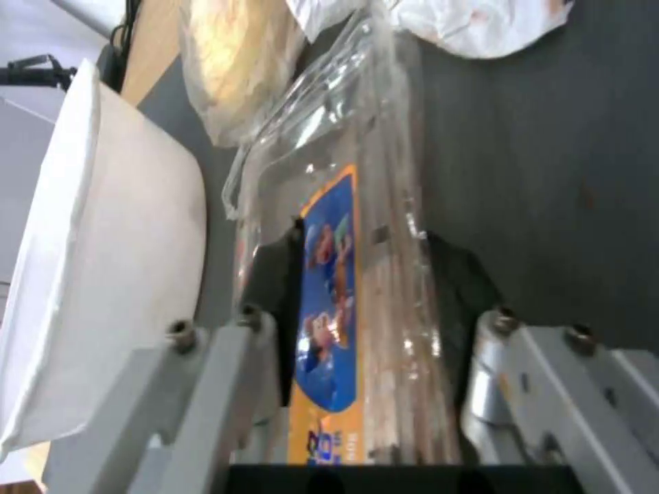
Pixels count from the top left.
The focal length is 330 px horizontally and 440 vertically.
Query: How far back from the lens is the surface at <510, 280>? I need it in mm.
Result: 118 mm
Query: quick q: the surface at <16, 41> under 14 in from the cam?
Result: no
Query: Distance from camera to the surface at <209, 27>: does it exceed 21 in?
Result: no
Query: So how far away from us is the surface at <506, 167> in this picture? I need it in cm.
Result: 12.5 cm
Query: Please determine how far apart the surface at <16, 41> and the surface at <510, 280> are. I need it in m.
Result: 1.053 m
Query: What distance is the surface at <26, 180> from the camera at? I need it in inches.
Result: 35.2 in
